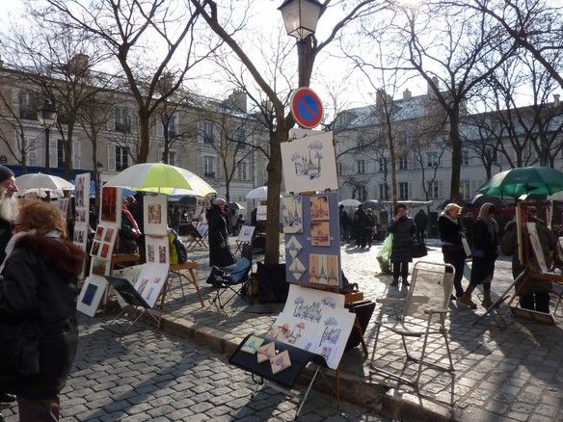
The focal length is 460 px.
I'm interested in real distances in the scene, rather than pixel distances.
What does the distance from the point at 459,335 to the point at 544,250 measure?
5.92 ft

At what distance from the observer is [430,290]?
483cm

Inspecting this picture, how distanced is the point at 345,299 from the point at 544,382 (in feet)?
6.45

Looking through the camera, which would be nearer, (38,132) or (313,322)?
(313,322)

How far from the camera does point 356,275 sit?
451 inches

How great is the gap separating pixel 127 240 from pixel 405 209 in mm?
5807

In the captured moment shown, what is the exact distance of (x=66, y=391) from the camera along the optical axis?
4414mm

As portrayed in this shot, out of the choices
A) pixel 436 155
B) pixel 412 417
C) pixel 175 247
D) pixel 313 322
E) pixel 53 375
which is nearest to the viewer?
pixel 53 375

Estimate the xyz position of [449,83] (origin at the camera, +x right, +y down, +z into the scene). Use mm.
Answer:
(6279, -4767, 17248)

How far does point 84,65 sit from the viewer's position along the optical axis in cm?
1653

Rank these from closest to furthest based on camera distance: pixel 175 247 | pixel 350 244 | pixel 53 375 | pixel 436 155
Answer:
pixel 53 375 < pixel 175 247 < pixel 350 244 < pixel 436 155

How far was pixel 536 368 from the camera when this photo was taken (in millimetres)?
4685

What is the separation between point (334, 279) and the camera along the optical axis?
4.52 m

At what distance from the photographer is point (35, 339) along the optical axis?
8.93 feet

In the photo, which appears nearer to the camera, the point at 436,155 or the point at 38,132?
the point at 38,132

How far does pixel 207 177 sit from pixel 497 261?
34851 millimetres

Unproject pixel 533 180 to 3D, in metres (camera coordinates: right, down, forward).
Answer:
(4.36, -0.53, 8.00)

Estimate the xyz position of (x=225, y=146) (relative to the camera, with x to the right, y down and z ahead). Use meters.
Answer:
(-4.31, -4.90, 35.27)

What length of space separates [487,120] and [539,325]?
116ft

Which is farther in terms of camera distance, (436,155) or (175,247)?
(436,155)

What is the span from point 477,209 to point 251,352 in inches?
788

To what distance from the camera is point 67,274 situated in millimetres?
2866

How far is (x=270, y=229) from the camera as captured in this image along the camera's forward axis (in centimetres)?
885
